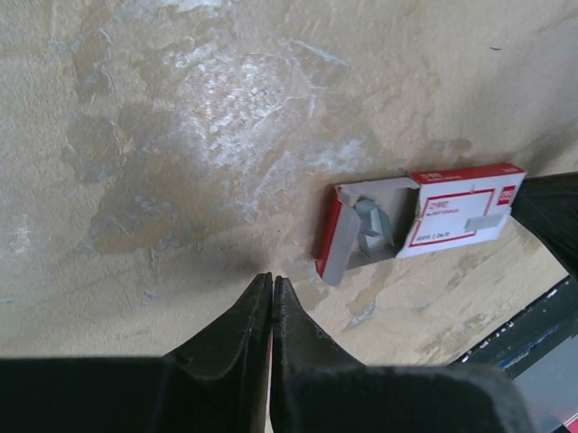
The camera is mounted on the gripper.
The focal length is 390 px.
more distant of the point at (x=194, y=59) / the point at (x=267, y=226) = the point at (x=267, y=226)
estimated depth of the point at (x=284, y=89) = 120 mm
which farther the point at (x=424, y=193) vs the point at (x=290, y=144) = the point at (x=424, y=193)
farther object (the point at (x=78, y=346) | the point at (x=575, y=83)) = the point at (x=575, y=83)
